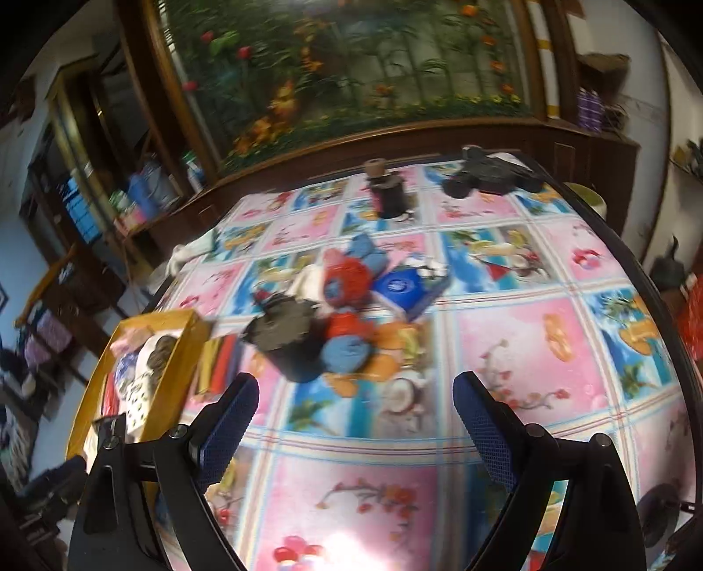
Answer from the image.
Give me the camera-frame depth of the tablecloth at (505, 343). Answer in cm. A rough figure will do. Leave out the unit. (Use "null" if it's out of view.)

21

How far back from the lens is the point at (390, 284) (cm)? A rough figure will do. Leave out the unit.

27

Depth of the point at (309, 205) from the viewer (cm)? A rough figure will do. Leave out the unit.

54

